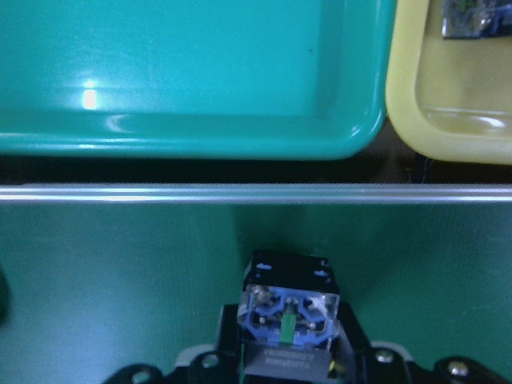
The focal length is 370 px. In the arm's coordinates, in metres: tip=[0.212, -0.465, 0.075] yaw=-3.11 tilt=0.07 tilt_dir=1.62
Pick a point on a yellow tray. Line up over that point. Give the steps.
Yellow tray: pixel (449, 90)
Where the gripper would land: (285, 325)
Gap right in the picture: about 0.097 m
Gap up in the picture: about 0.102 m
Picture right, in the arm's axes = (cos(yaw), sin(yaw)) = (cos(-3.11), sin(-3.11)) = (-1.000, -0.032)
Picture up, in the arm's axes = (-sin(yaw), cos(yaw)) = (0.032, -1.000)
Move = gap right * picture right + gap up * picture up = 0.097 * (-1.000, -0.032) + 0.102 * (0.032, -1.000) = (-0.094, -0.105) m
Goal = tip + move = (0.212, -0.465) + (-0.094, -0.105) = (0.118, -0.570) m
Distance to move = sqrt((-0.094)^2 + (-0.105)^2) = 0.141 m
Lined up before the move (within 0.02 m)? 0.141 >= 0.02, so no
